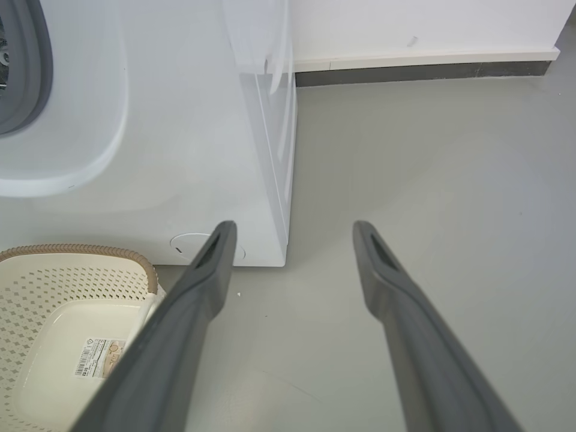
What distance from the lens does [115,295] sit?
0.502 meters

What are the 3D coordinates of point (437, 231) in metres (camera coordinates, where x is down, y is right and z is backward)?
(0.029, 0.276, -0.549)

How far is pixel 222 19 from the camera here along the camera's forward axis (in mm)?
193

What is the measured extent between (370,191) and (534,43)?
0.612m

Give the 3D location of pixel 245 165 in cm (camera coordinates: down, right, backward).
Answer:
(-5.2, -4.5, -30.3)

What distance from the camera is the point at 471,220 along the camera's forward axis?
0.556m

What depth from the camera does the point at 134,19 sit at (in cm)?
19.1

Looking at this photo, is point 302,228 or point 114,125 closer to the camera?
point 114,125

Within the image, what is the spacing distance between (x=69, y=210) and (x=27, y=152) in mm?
87

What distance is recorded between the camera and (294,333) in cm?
46.9

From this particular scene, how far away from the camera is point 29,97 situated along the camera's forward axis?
0.873 ft

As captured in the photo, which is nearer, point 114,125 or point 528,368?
point 114,125

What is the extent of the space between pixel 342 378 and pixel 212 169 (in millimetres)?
345

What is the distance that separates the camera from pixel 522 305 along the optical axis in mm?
459

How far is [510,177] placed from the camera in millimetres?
602

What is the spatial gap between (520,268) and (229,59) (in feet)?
1.824

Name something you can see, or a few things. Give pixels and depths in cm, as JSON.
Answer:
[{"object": "dark skirting", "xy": [417, 72], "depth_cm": 80.1}]

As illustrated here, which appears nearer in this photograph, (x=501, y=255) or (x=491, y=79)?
(x=501, y=255)
